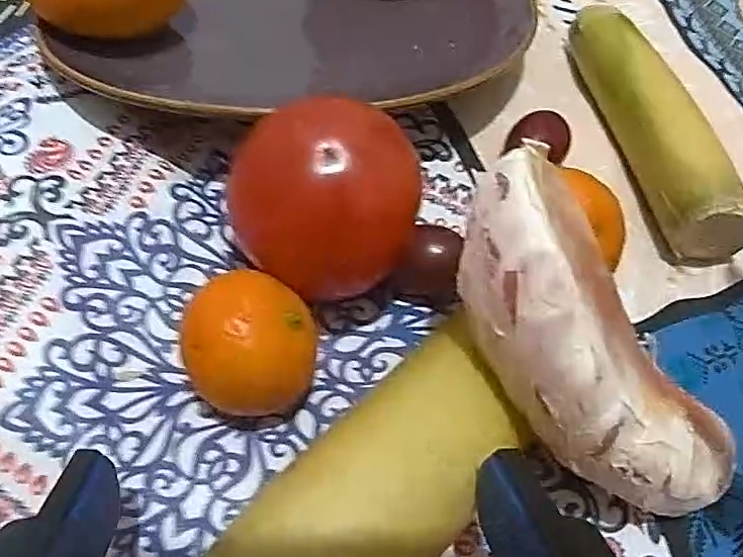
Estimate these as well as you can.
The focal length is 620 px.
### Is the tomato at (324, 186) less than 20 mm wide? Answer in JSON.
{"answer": false}

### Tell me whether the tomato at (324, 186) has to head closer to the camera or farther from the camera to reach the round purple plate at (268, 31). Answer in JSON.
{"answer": "farther"}

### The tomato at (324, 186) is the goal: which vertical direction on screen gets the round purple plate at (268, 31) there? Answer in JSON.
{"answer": "down"}

